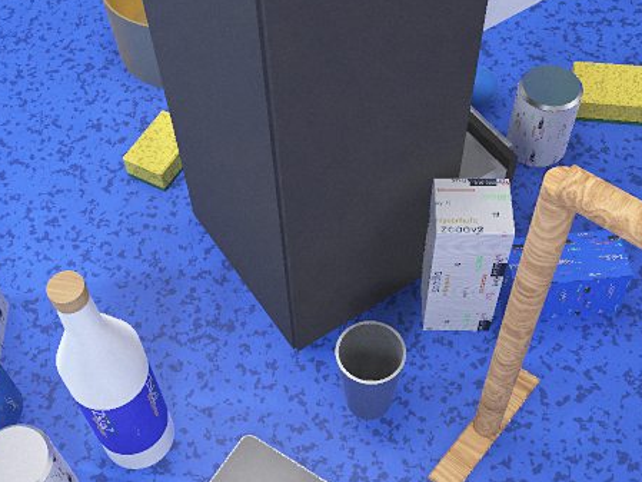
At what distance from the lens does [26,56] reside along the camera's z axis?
1.280 m

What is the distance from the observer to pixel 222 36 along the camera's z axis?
69.2cm

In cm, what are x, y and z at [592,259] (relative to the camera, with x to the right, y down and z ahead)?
(28.8, 2.0, 97.4)

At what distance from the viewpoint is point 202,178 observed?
98.0 centimetres

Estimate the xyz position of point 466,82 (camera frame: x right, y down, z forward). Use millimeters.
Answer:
(129, -141, 813)

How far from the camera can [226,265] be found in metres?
1.073

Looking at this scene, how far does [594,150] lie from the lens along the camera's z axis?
1156 millimetres

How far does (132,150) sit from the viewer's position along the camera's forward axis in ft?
3.704

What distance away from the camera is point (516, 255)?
0.979 meters

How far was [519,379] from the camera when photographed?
3.176 ft

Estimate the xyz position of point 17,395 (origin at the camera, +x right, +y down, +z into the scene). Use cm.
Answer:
(-32.3, 16.5, 95.6)

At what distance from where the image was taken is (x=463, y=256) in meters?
0.892
